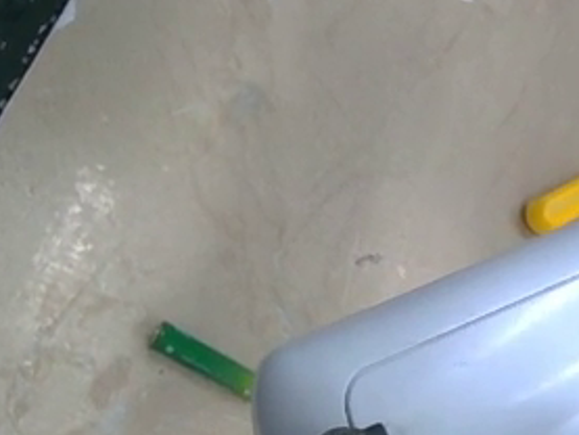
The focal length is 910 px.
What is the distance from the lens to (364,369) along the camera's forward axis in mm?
156

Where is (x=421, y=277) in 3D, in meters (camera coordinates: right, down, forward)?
(0.056, 0.025, 0.388)

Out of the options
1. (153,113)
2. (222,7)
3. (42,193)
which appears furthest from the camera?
(222,7)

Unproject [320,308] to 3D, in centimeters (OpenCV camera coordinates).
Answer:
(1.3, 3.6, 36.5)

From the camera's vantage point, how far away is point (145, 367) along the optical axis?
1.085ft

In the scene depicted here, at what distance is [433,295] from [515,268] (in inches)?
0.63

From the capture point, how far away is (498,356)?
6.13 inches

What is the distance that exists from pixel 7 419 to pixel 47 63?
4.77 inches

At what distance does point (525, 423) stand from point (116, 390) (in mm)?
197

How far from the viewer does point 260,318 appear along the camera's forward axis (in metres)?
0.353

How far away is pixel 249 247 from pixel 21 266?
0.078 meters

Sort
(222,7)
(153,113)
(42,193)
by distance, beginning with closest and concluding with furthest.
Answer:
(42,193) → (153,113) → (222,7)

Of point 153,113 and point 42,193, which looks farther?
point 153,113

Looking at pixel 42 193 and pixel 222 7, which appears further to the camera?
pixel 222 7

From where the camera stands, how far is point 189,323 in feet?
1.121

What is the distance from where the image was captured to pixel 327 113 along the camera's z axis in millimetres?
390

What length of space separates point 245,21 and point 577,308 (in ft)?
0.833

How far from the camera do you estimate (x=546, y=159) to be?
43.9 cm

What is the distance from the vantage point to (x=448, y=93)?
422 mm

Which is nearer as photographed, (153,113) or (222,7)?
(153,113)

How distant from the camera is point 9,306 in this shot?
0.319m

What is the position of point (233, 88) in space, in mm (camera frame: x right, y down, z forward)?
(-19, -49, 374)

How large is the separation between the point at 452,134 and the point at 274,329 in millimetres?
128
